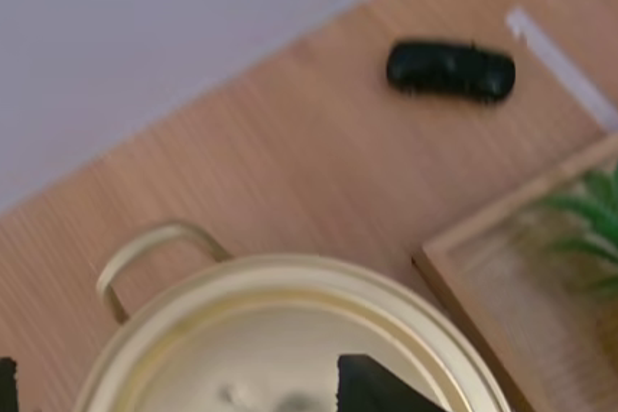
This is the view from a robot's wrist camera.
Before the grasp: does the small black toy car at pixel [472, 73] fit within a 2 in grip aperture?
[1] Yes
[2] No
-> [1] Yes
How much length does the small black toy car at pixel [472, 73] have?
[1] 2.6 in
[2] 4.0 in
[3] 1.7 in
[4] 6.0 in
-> [1] 2.6 in
